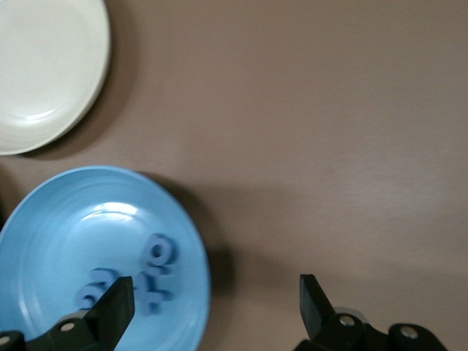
Q1. Determine the vertical component, in the gripper camera image, of the blue plate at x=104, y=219's offset from the gripper's pointing line. Tell me briefly.
A1. You need 0.4 inches up.

Q2. How far does the camera sit from the blue plate? Tell me briefly.
A2. Looks like 10.2 inches.

Q3. The blue plate sideways from the fingers: how far? Tell me briefly.
A3. Roughly 4.3 inches to the left for the blue plate.

